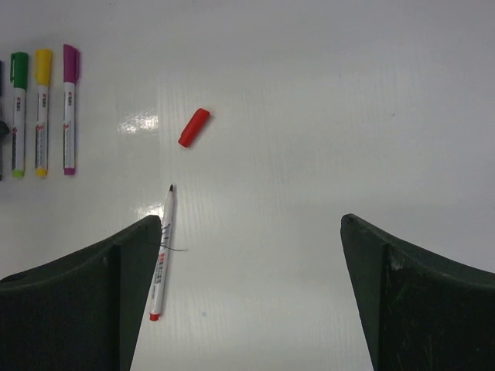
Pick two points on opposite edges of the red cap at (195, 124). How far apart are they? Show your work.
Actual span ≈ 4.0 cm
Endpoints: (182, 144), (205, 110)
Span in pixels = √((205 - 182)² + (144 - 110)²) = 41 px
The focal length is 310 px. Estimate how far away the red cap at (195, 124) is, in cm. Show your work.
Depth = focal length · actual span / span in pixels = 310 · 4.0 / 41 = 30.2 cm
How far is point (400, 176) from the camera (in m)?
0.264
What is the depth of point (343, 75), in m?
0.276
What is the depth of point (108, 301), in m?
0.096
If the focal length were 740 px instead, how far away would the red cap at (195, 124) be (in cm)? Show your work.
Depth = focal length · actual span / span in pixels = 740 · 4.0 / 41 = 72.2 cm
